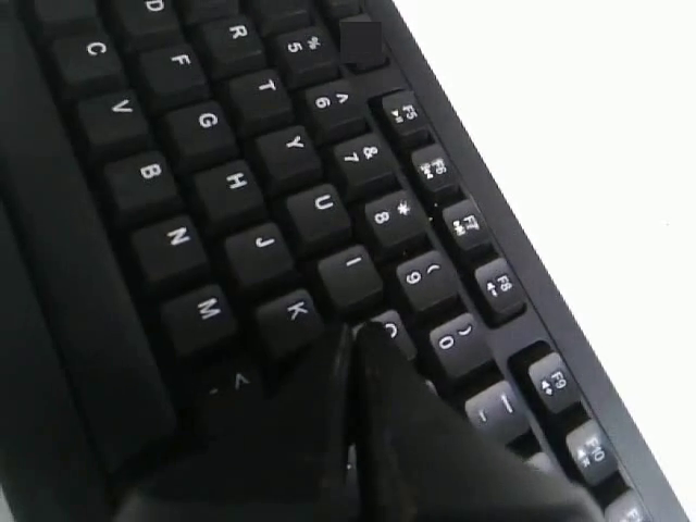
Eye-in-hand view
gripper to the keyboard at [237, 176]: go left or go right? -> left
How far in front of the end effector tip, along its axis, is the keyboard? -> about 3.6 cm
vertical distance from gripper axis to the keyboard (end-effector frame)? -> 4.0 cm up
